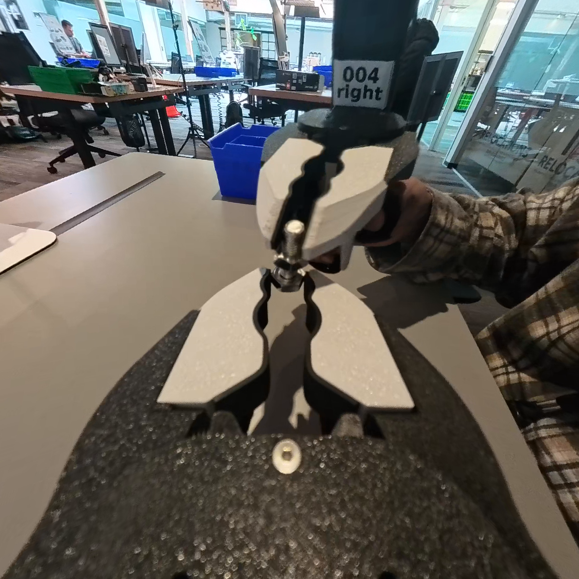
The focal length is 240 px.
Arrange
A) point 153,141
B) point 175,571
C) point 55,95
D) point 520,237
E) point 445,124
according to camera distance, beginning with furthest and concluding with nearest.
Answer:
point 445,124 → point 153,141 → point 55,95 → point 520,237 → point 175,571

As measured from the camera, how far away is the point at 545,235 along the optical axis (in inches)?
10.93

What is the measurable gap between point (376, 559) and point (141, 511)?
0.039m

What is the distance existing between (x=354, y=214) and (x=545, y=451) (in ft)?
0.834

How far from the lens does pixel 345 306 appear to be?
98 mm

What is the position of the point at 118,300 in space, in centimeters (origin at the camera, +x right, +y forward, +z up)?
(-19.7, 28.0, -1.2)

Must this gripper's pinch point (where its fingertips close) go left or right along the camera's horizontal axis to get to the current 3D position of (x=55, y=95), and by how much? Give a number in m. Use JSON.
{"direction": "left", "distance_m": 1.595}

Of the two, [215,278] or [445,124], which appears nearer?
[215,278]

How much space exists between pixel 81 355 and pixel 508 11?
5.560 m

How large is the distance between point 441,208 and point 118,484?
28.9cm

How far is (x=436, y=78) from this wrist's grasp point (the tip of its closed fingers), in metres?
1.803

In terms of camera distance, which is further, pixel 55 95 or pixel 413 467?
pixel 55 95

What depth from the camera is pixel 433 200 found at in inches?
9.06

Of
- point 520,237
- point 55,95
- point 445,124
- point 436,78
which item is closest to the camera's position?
point 520,237

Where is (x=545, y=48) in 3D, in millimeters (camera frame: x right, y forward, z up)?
(2597, 2466, 2447)

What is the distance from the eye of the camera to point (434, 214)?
0.768 feet

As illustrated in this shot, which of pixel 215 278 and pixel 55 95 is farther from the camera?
pixel 55 95

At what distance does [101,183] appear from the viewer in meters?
0.523

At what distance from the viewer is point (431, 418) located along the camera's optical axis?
0.061m

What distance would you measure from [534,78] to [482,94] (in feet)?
1.629

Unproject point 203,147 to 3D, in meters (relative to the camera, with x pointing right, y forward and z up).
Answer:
(-1.228, 3.478, 2.031)

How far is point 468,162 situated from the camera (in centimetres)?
351.3

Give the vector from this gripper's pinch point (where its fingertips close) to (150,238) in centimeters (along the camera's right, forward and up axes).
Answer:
(-21.7, 23.6, 7.0)

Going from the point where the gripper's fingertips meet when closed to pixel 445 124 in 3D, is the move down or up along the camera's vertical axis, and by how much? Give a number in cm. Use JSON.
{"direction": "up", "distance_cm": 271.5}

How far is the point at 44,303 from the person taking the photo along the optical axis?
26.9 cm

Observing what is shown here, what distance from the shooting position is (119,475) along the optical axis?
1.94 inches

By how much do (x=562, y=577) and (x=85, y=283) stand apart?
471 mm
